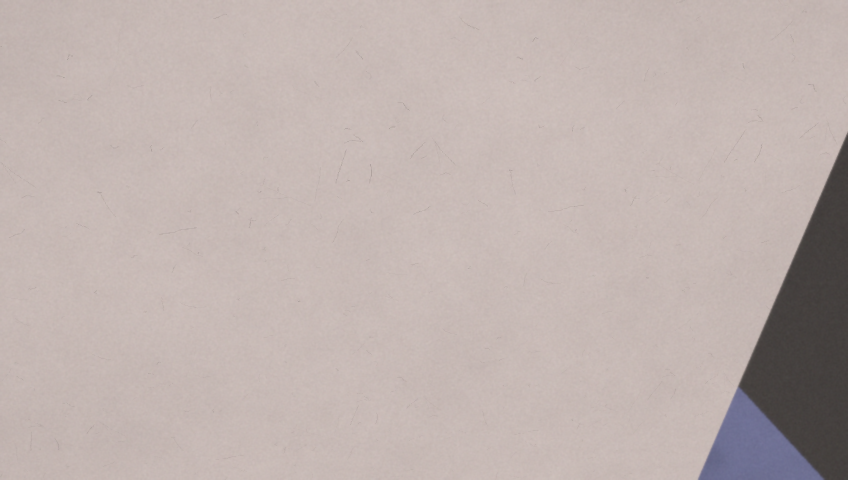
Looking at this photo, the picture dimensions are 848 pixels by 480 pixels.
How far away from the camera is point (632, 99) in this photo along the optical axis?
161 mm

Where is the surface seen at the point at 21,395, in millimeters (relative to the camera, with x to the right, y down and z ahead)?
(-94, 36, 198)

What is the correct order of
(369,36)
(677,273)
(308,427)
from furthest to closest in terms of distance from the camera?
(308,427) > (677,273) > (369,36)

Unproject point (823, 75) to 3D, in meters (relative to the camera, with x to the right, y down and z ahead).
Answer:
(0.077, -0.032, 0.163)

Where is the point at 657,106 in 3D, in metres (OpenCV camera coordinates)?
(0.045, -0.026, 0.163)

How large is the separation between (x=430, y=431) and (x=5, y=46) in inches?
5.47

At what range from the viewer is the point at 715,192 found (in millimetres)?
180

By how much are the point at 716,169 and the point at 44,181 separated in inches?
5.22

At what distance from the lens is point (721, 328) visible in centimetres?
21.1

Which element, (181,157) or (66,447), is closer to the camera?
(181,157)

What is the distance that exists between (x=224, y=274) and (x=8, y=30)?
6.4 centimetres

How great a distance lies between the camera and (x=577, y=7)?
14.7 cm

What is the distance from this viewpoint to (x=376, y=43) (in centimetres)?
14.7

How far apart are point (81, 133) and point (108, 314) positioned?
47 millimetres

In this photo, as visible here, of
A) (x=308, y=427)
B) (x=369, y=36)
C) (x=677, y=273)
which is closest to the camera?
(x=369, y=36)

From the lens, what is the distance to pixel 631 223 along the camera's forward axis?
0.601 ft

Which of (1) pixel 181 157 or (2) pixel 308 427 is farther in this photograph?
(2) pixel 308 427

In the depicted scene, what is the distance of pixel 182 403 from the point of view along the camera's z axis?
206 mm

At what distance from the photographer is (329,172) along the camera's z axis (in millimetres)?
165

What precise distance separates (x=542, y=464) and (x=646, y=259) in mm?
81

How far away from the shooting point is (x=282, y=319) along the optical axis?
0.626 feet

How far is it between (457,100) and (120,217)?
7.0 centimetres
